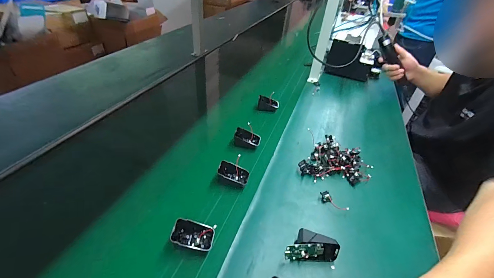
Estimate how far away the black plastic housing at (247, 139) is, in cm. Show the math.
Endpoints: (233, 135), (260, 142)
Real size: about 7.1 cm
Size in the image = sqrt((260 - 233)^2 + (142 - 135)^2) = 28 px
Focal length: about 240 px
Depth = focal length * real size / size in the image = 240 * 7.1 / 28 = 60.9 cm
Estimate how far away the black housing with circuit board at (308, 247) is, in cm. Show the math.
Endpoints: (285, 248), (340, 247)
Real size: about 9.4 cm
Size in the image = sqrt((340 - 285)^2 + (248 - 247)^2) = 55 px
Depth = focal length * real size / size in the image = 240 * 9.4 / 55 = 41.0 cm
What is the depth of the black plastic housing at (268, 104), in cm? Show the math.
Endpoints: (257, 104), (279, 104)
Real size: about 7.2 cm
Size in the image = 279 - 257 = 22 px
Depth = focal length * real size / size in the image = 240 * 7.2 / 22 = 78.5 cm
